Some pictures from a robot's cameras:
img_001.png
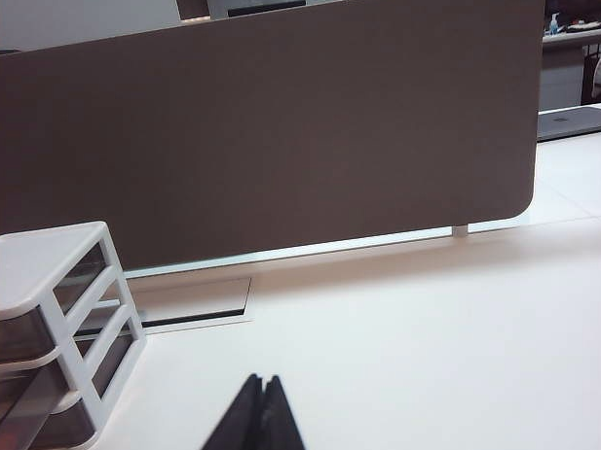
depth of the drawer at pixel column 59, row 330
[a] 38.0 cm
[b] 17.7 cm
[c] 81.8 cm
[a]
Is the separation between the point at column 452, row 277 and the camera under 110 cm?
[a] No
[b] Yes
[b]
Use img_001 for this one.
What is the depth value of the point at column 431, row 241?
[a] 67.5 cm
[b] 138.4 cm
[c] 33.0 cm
[a]
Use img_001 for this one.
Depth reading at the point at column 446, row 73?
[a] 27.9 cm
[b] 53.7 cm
[b]
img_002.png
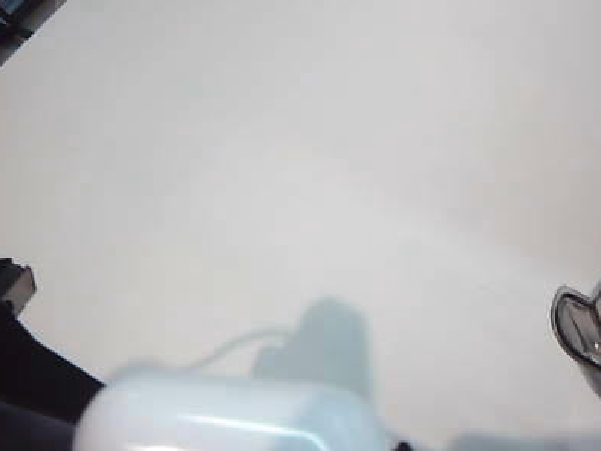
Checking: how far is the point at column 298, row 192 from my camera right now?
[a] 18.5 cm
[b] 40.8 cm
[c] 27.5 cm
[b]
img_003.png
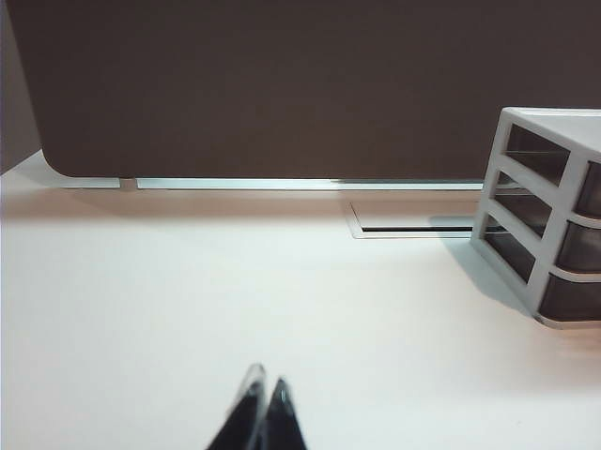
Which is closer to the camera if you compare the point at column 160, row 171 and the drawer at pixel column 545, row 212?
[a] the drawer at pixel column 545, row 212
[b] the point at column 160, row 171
[a]
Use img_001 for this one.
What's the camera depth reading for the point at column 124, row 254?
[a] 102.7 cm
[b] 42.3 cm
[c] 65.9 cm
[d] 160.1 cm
[c]
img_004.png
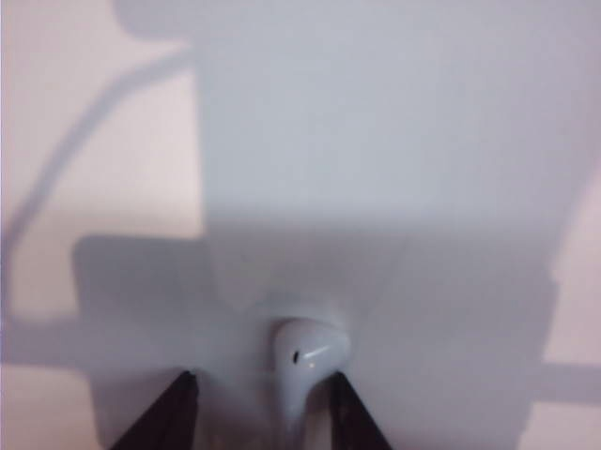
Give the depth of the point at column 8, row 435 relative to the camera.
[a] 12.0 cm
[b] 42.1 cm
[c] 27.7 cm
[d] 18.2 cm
[a]
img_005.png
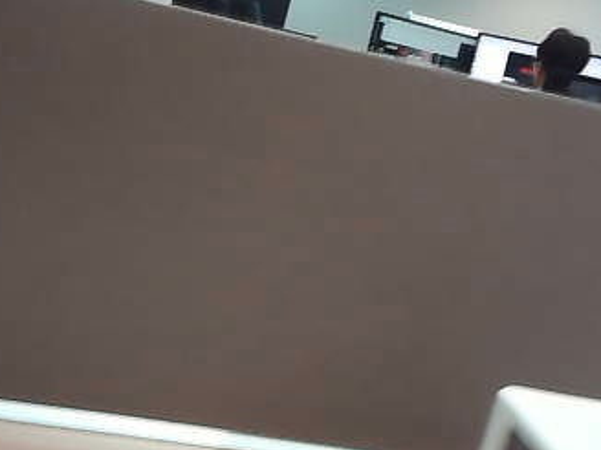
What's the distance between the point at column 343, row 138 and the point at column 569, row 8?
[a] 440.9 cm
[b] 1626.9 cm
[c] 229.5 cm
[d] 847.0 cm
[a]
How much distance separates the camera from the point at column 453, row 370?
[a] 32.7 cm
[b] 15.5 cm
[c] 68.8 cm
[c]
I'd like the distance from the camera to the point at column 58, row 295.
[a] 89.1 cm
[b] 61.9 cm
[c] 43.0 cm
[b]
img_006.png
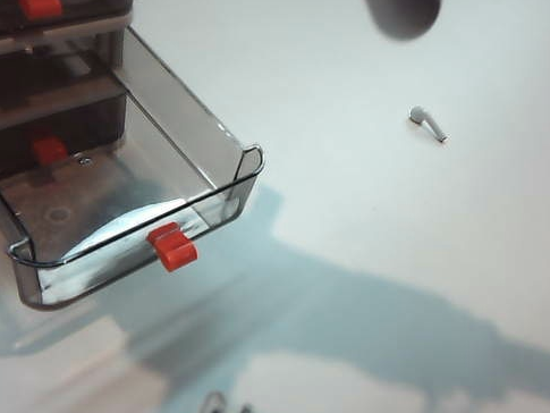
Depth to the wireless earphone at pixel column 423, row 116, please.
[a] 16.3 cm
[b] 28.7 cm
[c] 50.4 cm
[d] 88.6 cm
[c]
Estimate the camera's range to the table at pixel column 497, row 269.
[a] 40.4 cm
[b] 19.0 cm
[a]
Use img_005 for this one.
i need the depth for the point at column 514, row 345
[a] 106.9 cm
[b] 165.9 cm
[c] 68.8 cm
[c]
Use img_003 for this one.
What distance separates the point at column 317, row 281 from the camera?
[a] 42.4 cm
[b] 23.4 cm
[a]
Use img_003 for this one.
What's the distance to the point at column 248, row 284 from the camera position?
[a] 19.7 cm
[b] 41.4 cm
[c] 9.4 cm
[b]
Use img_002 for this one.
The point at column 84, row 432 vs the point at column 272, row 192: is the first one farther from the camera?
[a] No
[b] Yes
[a]
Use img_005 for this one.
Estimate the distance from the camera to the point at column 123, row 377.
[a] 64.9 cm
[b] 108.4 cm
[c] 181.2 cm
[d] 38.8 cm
[a]
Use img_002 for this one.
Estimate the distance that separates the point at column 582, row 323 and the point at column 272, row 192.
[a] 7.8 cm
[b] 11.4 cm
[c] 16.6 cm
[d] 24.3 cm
[d]
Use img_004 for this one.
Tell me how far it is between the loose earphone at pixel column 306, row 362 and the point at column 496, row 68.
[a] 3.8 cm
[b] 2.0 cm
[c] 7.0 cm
[c]
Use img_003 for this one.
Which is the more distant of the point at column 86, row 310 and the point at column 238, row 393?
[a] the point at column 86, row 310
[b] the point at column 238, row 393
[a]
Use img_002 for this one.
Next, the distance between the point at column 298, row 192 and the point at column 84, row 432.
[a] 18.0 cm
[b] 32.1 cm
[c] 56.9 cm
[b]
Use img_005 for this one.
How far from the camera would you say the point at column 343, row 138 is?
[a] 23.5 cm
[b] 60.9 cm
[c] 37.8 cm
[b]
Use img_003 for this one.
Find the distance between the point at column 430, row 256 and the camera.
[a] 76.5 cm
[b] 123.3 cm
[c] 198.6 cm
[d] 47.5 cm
[d]
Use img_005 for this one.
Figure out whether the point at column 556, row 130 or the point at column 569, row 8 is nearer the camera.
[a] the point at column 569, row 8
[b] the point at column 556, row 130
[b]
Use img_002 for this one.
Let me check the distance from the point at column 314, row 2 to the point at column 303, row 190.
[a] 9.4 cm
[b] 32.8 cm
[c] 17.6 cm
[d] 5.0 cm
[c]
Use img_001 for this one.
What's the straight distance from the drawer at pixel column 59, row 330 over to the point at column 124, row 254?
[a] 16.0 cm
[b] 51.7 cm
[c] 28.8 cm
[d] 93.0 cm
[c]
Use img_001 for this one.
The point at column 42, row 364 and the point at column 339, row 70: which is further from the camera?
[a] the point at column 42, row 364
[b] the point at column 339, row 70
[b]
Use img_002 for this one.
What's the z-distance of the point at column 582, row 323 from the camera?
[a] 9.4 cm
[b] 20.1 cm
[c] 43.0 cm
[b]
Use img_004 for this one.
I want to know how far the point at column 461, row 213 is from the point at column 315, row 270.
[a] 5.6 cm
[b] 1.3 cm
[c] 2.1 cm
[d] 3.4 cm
[d]
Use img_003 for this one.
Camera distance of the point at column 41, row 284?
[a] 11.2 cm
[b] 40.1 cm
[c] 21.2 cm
[b]
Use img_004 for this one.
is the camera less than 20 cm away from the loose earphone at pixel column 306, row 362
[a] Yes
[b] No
[a]
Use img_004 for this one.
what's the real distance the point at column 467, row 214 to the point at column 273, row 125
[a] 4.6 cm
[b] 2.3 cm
[a]
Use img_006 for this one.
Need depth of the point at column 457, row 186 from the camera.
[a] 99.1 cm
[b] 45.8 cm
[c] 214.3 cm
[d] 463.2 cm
[b]
